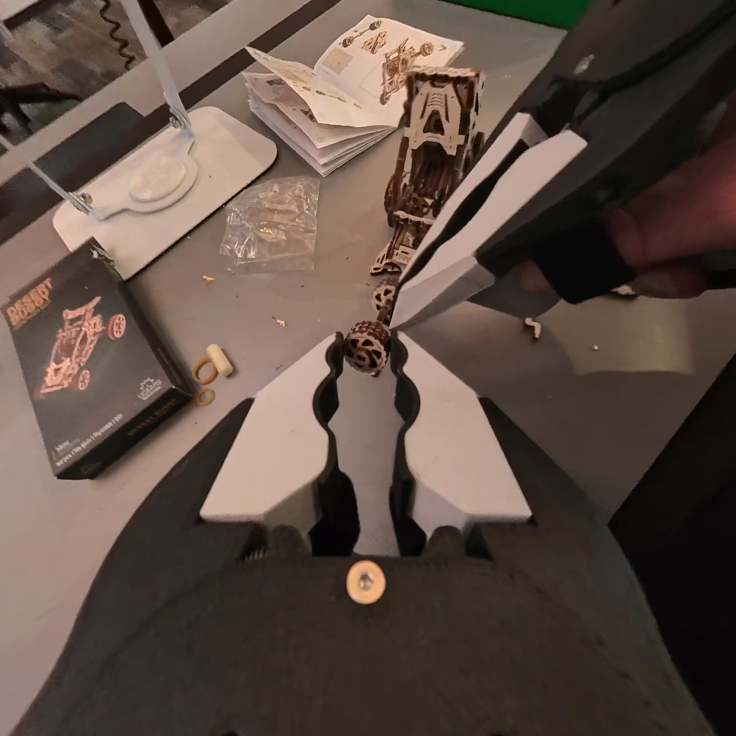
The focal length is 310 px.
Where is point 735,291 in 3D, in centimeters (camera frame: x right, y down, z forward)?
(22.9, -4.8, 19.3)

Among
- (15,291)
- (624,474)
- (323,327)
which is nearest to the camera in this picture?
(624,474)

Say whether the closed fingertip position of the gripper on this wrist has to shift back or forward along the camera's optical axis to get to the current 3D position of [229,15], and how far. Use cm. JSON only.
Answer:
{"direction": "forward", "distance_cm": 31.2}

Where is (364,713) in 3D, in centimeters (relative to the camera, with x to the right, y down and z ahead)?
(0.0, 4.2, 3.7)

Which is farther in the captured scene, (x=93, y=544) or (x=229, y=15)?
(x=229, y=15)

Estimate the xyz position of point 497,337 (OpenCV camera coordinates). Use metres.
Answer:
(0.087, -0.021, 0.209)

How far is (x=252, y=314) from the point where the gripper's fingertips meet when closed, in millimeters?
140

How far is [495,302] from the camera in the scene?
140 millimetres

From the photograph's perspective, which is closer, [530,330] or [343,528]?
[343,528]

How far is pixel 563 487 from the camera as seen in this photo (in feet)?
0.223

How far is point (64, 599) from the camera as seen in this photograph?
193 mm

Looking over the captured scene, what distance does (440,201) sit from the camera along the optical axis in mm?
200

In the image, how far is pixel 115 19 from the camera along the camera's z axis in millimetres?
2280

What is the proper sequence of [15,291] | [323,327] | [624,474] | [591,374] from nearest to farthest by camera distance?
[624,474] → [591,374] → [323,327] → [15,291]

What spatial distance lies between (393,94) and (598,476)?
1.210 feet

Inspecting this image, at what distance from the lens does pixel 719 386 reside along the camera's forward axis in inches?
6.89

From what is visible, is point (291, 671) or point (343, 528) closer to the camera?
point (291, 671)

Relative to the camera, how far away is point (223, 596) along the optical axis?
0.156 ft

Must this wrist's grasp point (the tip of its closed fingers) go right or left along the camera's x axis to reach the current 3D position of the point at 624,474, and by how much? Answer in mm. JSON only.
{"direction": "right", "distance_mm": 139}

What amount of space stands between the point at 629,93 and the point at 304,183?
25.8cm

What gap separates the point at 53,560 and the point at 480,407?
0.290m

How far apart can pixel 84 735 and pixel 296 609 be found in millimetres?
25

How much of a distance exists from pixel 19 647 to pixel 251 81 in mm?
503

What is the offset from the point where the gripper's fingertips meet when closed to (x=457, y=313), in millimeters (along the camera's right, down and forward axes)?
(64, -23, 68)

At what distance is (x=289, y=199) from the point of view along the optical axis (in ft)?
0.895

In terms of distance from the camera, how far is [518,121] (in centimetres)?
12.4

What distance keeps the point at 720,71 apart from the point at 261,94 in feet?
1.269
